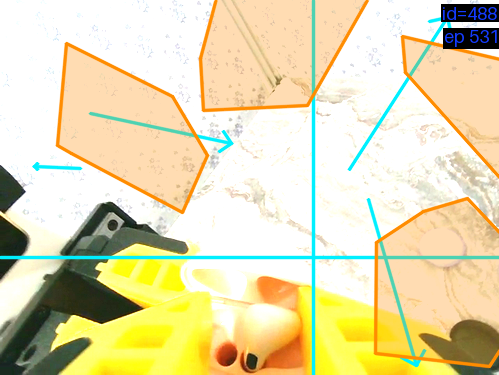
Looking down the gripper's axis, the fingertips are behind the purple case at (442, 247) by 0.240 m.
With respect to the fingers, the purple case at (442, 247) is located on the right.
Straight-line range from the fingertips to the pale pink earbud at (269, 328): 0.010 m.
